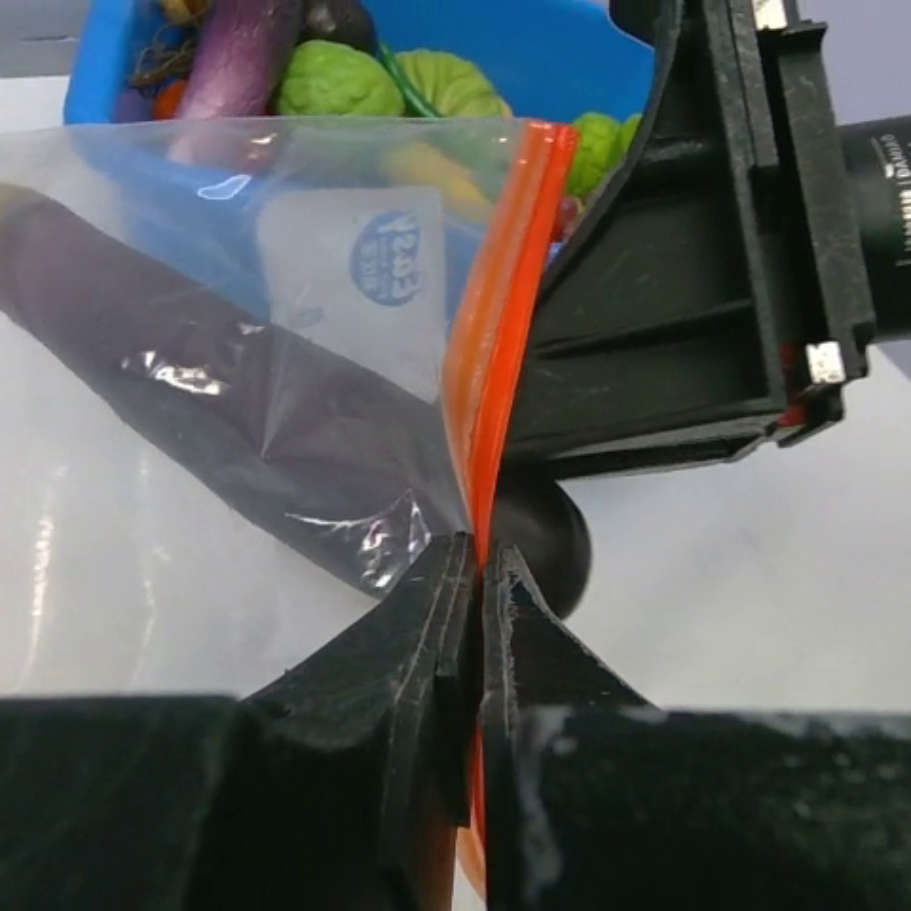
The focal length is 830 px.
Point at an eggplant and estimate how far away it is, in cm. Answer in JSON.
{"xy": [253, 57], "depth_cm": 39.7}
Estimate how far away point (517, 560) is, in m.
0.130
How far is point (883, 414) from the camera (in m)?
0.667
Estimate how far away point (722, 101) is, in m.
0.183
